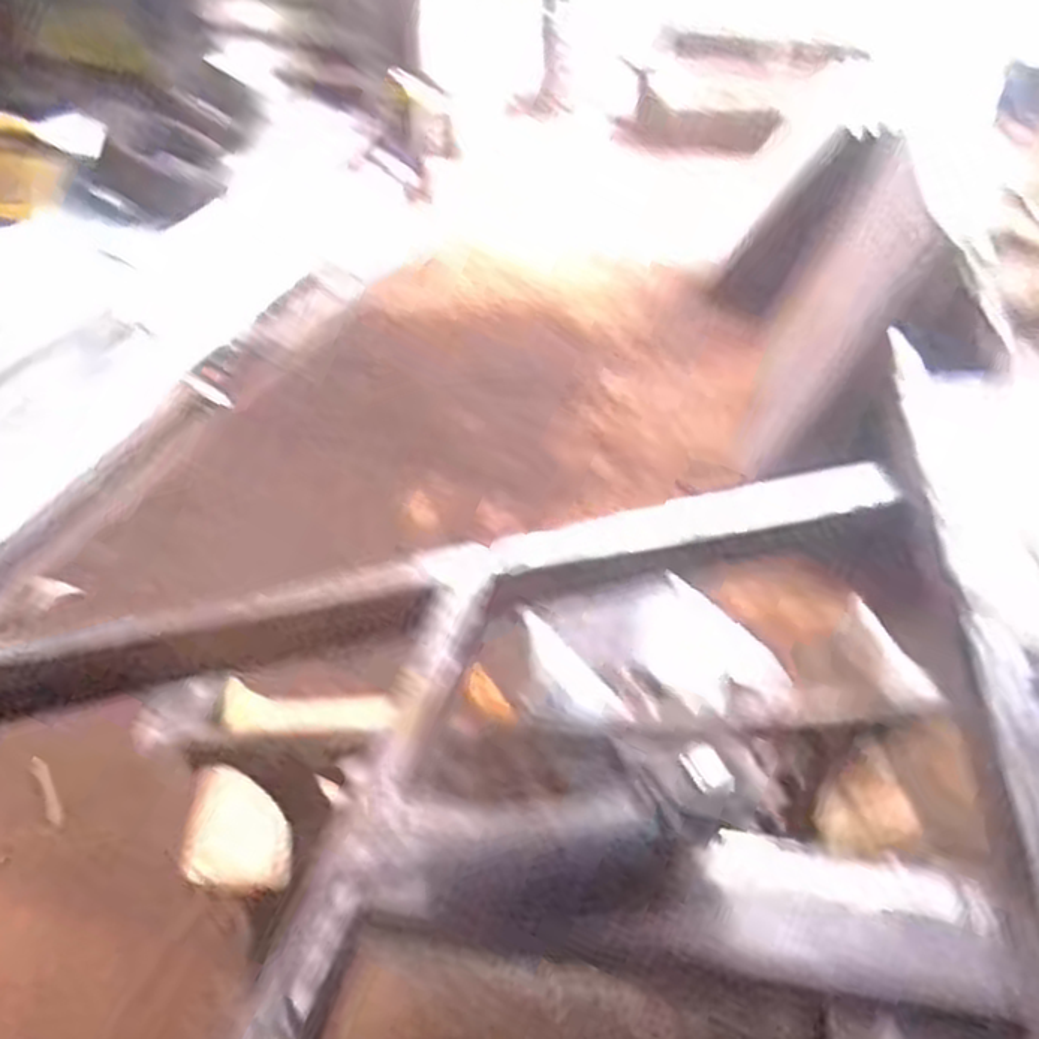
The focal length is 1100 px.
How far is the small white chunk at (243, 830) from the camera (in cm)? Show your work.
Edge pixels: (232, 767), (232, 894)
True size ≈ 18.4 cm
Size in pixels = 894 - 767 = 127 px
Distance from the camera = focal length * true size / size in pixels = 1100 * 18.4 / 127 = 159.4 cm
